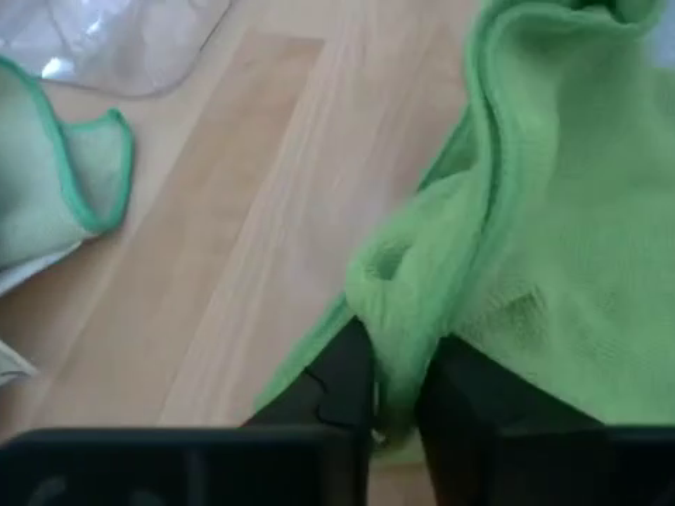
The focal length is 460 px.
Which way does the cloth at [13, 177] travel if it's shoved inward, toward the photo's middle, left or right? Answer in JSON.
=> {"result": "right"}
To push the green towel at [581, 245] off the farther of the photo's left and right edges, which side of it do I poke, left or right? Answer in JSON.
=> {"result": "right"}
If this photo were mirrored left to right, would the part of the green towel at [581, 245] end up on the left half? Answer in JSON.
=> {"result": "yes"}
